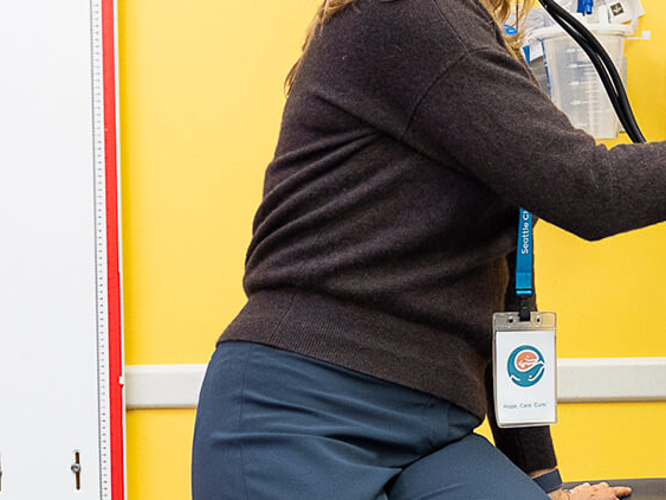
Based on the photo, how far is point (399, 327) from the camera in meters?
1.50

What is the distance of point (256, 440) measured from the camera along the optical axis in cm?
147

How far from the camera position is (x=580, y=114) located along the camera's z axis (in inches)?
90.0

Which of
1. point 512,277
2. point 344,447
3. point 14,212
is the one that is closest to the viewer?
point 344,447

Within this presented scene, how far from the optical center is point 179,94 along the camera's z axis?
2444 millimetres

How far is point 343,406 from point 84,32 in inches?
45.2

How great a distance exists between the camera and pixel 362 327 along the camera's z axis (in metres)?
1.49

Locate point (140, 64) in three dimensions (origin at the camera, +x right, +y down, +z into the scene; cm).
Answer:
(-34, -34, 245)

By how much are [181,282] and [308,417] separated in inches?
40.4

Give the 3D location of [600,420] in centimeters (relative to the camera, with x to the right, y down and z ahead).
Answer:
(50, 31, 241)

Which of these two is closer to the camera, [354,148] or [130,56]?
[354,148]

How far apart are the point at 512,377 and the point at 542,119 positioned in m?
0.35

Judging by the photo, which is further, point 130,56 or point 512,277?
point 130,56

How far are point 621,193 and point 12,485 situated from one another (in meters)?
1.38

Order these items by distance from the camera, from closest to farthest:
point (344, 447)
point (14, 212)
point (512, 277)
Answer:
point (344, 447) → point (512, 277) → point (14, 212)

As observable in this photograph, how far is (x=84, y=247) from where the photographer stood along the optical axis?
7.87ft

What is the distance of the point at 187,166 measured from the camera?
8.04 ft

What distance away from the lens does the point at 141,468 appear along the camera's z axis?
249cm

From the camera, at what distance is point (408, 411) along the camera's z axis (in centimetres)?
152

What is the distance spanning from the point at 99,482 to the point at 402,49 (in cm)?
126

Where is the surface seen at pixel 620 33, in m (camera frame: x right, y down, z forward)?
(0.51, -0.39, 2.30)

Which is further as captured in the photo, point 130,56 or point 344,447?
point 130,56

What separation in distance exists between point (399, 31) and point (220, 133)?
1023 mm
